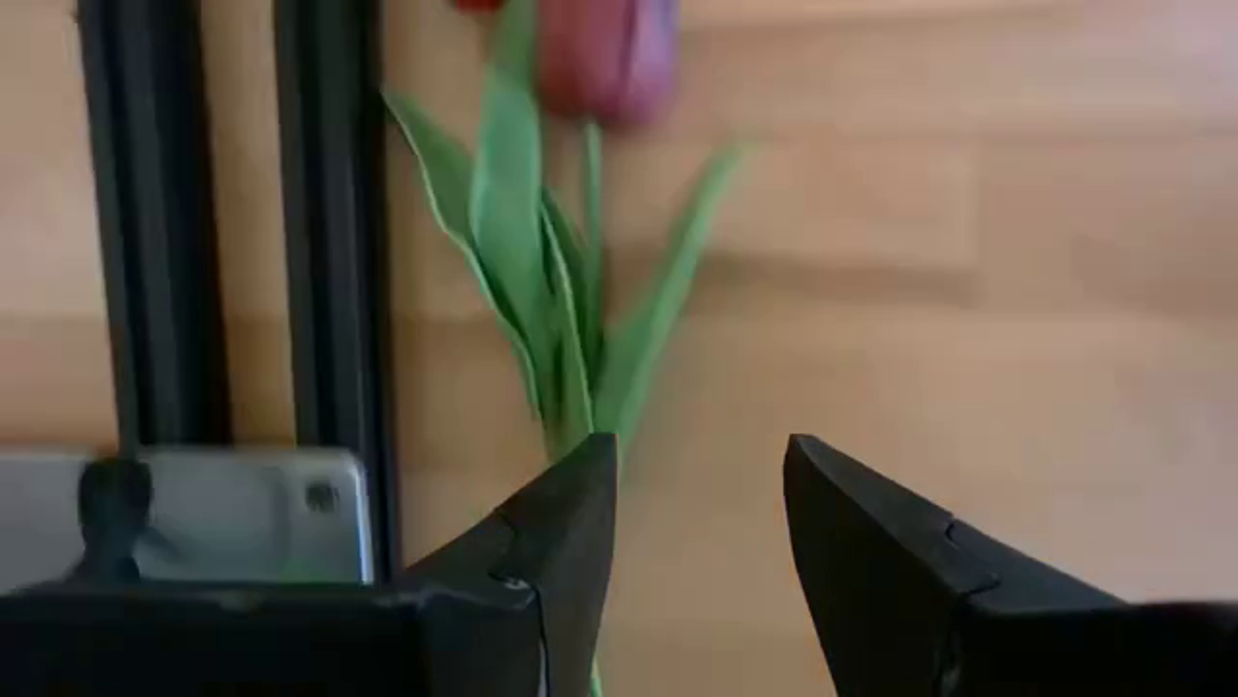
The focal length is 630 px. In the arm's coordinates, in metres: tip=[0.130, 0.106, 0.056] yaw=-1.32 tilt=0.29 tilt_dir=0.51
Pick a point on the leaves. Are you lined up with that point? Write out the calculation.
Leaves: pixel (563, 332)
Where the gripper would land: (680, 405)
Error right in the image ≈ -0.032 m
Error up in the image ≈ 0.021 m
Image right, in the arm's axes = (cos(yaw), sin(yaw)) = (cos(-1.32), sin(-1.32)) = (0.248, -0.969)
Image up, in the arm's axes = (-sin(yaw), cos(yaw)) = (0.969, 0.248)
Move = error right × image right + error up × image up = -0.032 × (0.248, -0.969) + 0.021 × (0.969, 0.248) = (0.012, 0.036) m
Goal = tip + move = (0.130, 0.106) + (0.012, 0.036) = (0.142, 0.142) m
Length of the move = √(0.012² + 0.036²) = 0.038 m
Lined up (within 0.02 m)? 0.038 ≥ 0.02, so no
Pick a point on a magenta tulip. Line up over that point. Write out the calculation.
Magenta tulip: pixel (606, 47)
Where the gripper would land: (680, 405)
Error right in the image ≈ -0.017 m
Error up in the image ≈ 0.089 m
Image right, in the arm's axes = (cos(yaw), sin(yaw)) = (cos(-1.32), sin(-1.32)) = (0.248, -0.969)
Image up, in the arm's axes = (-sin(yaw), cos(yaw)) = (0.969, 0.248)
Move = error right × image right + error up × image up = -0.017 × (0.248, -0.969) + 0.089 × (0.969, 0.248) = (0.082, 0.039) m
Goal = tip + move = (0.130, 0.106) + (0.082, 0.039) = (0.212, 0.145) m
Length of the move = √(0.082² + 0.039²) = 0.091 m
Lined up to begin with (within 0.02 m)? 0.091 ≥ 0.02, so no
